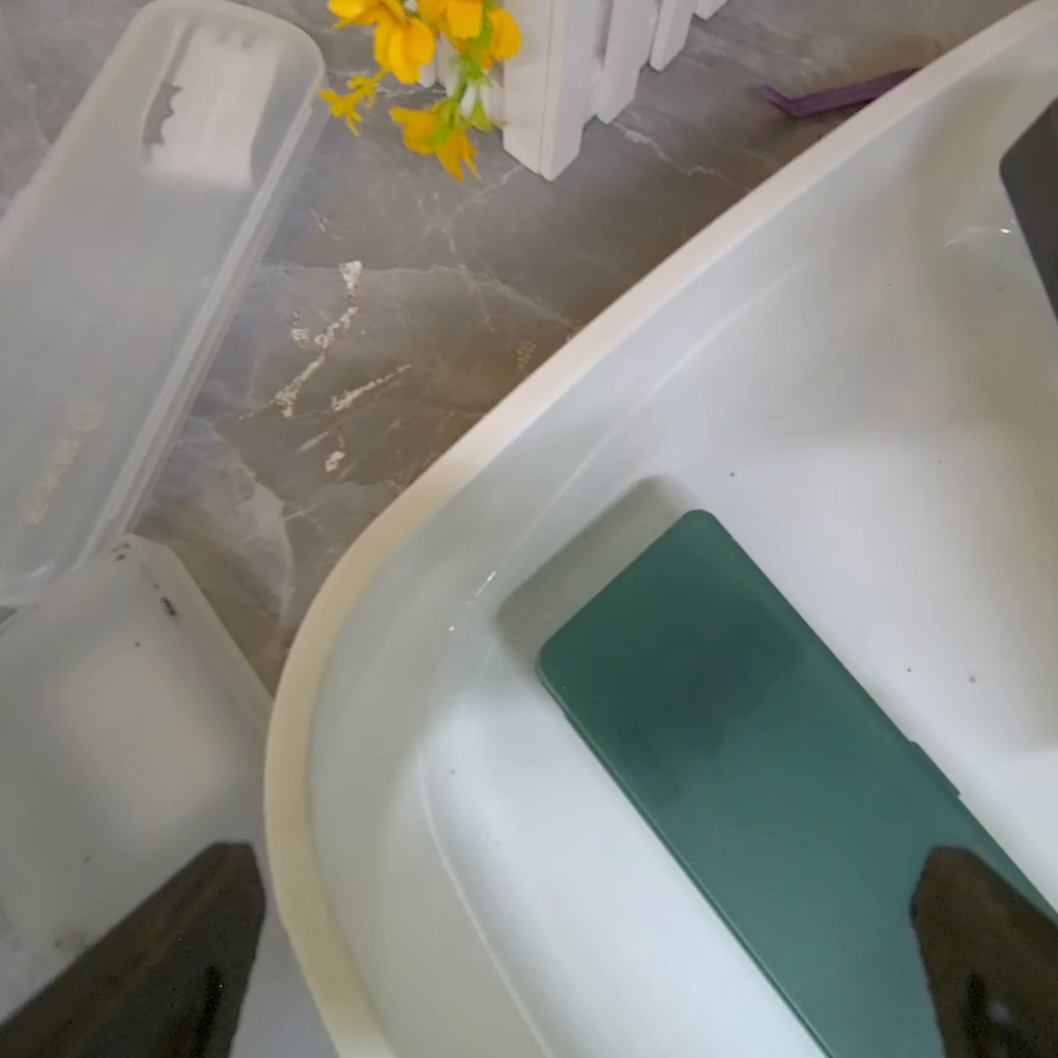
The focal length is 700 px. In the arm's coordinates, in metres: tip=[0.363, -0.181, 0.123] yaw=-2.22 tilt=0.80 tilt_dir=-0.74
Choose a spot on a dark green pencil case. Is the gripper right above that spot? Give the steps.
Dark green pencil case: pixel (760, 771)
Spot straight below the gripper: (539, 807)
Offset right in the picture ≈ 0.061 m
Offset up in the picture ≈ 0.010 m
Picture right, in the arm's axes = (cos(yaw), sin(yaw)) = (cos(-2.22), sin(-2.22)) = (-0.605, -0.797)
Picture up, in the arm's axes = (-sin(yaw), cos(yaw)) = (0.797, -0.605)
Move = offset right · picture right + offset up · picture up = 0.061 · (-0.605, -0.797) + 0.010 · (0.797, -0.605) = (-0.029, -0.055) m
Goal = tip + move = (0.363, -0.181) + (-0.029, -0.055) = (0.334, -0.236) m
Distance to move = √((-0.029)² + (-0.055)²) = 0.062 m
Lined up (within 0.02 m)? 0.062 ≥ 0.02, so no
